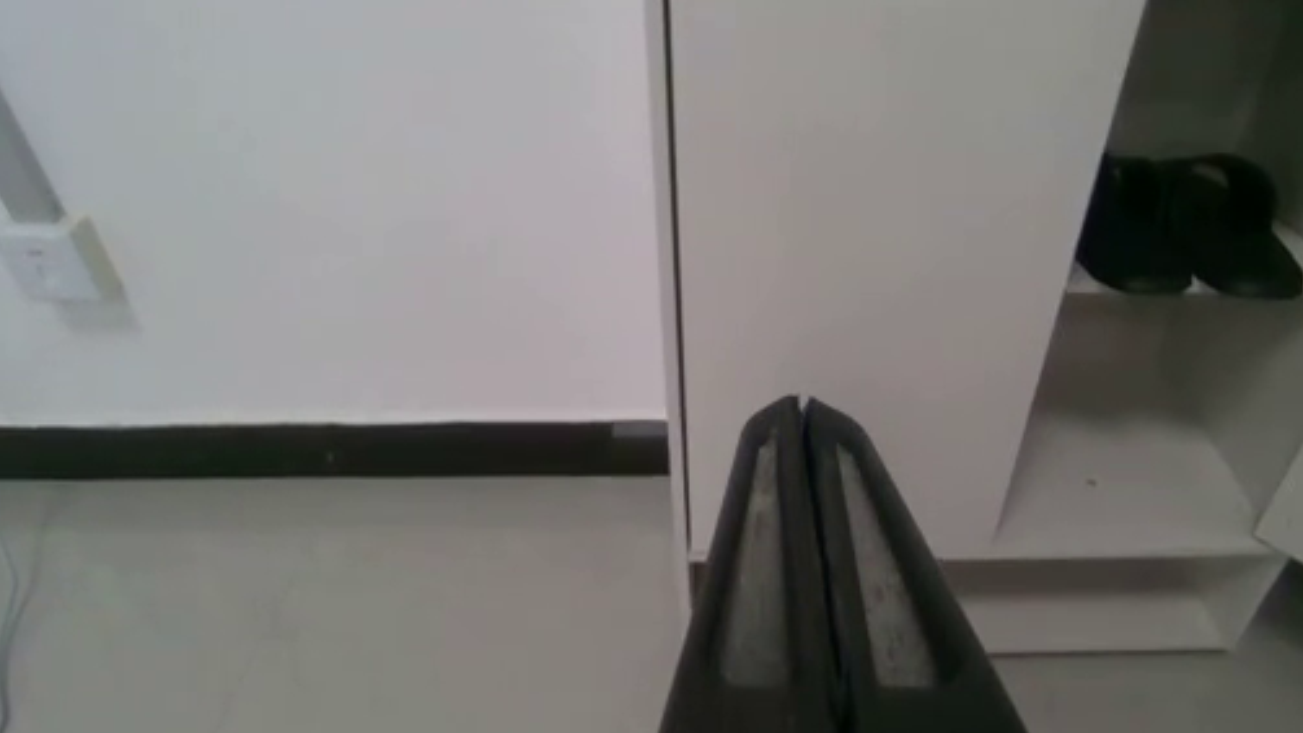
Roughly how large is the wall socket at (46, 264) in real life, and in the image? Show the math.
True size ≈ 8.3 cm
Endpoints: (10, 269), (108, 256)
Apparent size = √((108 - 10)² + (269 - 256)²) = 99 px
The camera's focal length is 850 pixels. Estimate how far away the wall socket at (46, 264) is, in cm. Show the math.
Distance from the camera = focal length × true size / apparent size = 850 × 8.3 / 99 = 71.3 cm
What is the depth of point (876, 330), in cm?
53.1
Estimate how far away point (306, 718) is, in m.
0.72
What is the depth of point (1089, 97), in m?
0.45
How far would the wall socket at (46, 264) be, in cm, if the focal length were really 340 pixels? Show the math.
Distance from the camera = focal length × true size / apparent size = 340 × 8.3 / 99 = 28.5 cm
